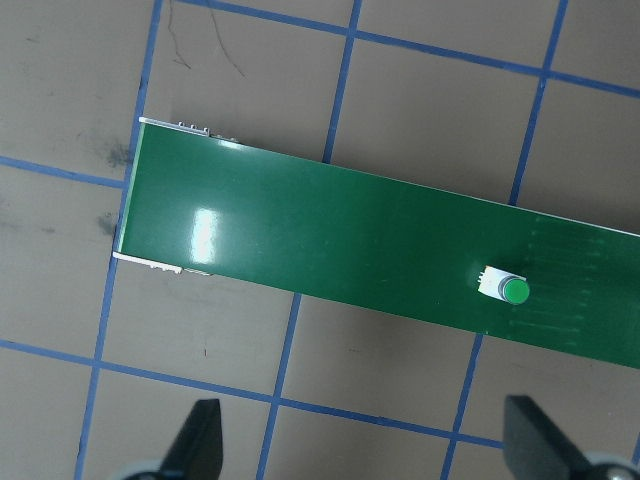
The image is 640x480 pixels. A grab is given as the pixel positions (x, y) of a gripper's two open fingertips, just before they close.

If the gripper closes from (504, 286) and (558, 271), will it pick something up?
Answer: No

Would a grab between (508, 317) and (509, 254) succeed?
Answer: Yes

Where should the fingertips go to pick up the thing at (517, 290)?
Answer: [[493, 305], [515, 263]]

